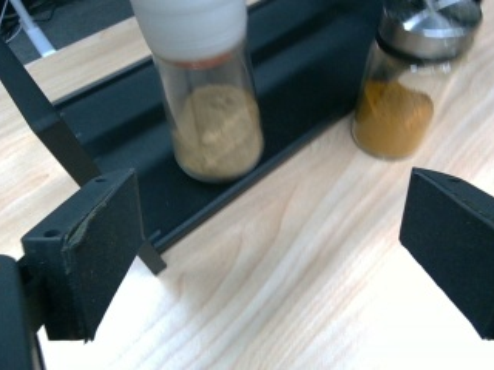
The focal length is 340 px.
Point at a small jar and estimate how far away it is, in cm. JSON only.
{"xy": [192, 28], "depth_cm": 16.4}
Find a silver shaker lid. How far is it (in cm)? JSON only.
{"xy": [428, 26], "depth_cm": 18.4}
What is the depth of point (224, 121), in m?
0.212
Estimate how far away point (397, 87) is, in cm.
21.3
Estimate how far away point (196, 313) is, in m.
0.194
